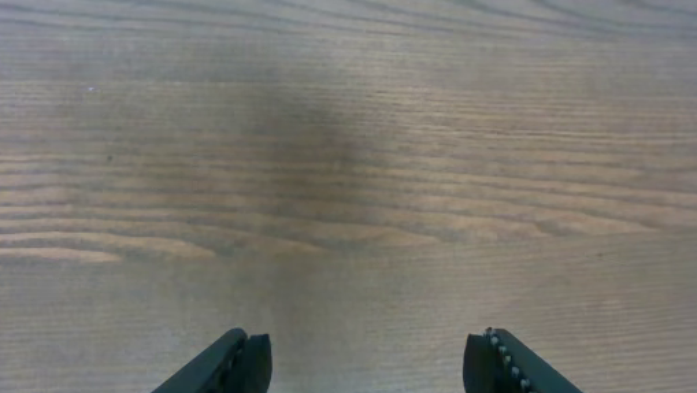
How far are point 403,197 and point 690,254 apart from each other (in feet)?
0.785

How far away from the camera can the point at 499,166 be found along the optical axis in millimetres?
355

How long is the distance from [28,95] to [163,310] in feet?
0.643

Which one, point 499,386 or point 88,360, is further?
point 88,360

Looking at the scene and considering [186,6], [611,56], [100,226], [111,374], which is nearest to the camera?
[111,374]

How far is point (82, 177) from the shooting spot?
1.052 feet

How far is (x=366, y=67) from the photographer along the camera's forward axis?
377 millimetres

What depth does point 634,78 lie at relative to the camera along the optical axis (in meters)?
0.402

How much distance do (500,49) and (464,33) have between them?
0.036 meters

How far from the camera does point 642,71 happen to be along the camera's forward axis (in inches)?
15.98

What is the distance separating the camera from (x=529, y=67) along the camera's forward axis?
394 millimetres

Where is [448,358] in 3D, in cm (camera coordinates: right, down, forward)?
(6.8, 11.0, 29.9)

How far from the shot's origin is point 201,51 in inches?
14.47

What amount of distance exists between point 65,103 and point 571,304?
0.406 metres

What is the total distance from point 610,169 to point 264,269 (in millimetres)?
293

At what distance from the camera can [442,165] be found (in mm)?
351

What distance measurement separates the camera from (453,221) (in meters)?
0.335

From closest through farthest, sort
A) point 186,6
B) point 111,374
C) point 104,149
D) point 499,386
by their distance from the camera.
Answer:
point 499,386 → point 111,374 → point 104,149 → point 186,6

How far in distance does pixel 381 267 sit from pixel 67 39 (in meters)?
0.305

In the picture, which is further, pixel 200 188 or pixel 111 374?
pixel 200 188

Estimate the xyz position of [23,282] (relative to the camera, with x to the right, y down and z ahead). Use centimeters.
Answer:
(-20.8, 5.5, 29.3)

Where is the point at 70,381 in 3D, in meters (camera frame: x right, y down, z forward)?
(-0.168, 0.112, 0.275)
